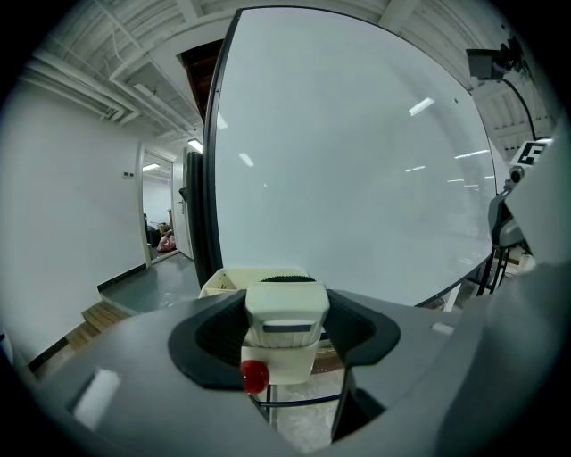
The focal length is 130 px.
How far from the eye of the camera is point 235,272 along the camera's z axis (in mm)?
185

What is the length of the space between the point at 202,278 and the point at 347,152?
29.1cm

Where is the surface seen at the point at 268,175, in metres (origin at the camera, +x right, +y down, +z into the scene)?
(-0.023, -0.072, 0.176)

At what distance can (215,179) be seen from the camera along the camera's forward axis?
0.173 meters

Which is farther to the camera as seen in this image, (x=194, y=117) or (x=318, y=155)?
(x=194, y=117)

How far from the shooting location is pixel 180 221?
2169 millimetres

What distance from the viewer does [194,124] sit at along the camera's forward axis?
1.745 metres

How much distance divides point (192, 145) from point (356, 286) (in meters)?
3.320

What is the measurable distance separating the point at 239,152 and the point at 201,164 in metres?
0.059

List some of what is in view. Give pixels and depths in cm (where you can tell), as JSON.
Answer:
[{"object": "eraser", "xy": [283, 324]}, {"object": "whiteboard", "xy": [356, 170], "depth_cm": 17.9}, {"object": "basket", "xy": [230, 278], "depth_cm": 18.4}]

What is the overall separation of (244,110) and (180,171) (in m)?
2.735

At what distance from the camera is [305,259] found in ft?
0.633

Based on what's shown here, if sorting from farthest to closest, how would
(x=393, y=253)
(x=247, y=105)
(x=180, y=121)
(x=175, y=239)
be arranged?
(x=175, y=239), (x=180, y=121), (x=393, y=253), (x=247, y=105)

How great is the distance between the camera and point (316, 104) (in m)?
0.164

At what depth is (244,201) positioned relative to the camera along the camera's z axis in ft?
0.588

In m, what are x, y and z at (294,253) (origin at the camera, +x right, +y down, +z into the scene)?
(0.015, 0.038, 0.191)

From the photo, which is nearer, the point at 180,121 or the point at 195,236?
the point at 195,236

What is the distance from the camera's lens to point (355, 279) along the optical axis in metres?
0.201
